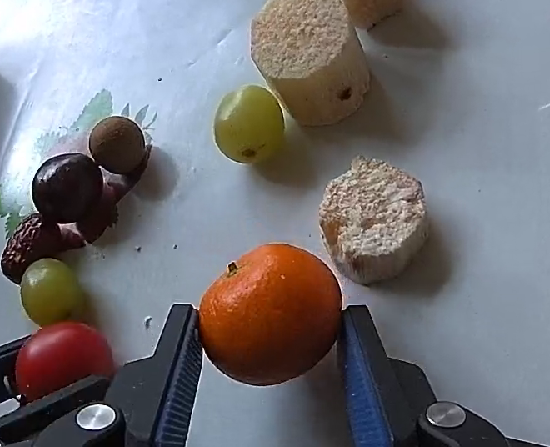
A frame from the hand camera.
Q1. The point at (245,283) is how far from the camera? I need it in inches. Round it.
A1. 5

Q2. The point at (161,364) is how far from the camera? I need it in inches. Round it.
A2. 4

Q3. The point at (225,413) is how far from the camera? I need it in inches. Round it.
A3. 6

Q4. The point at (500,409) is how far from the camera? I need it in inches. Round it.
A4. 5

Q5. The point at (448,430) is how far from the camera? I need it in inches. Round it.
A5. 3

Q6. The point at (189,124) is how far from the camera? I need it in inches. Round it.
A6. 8

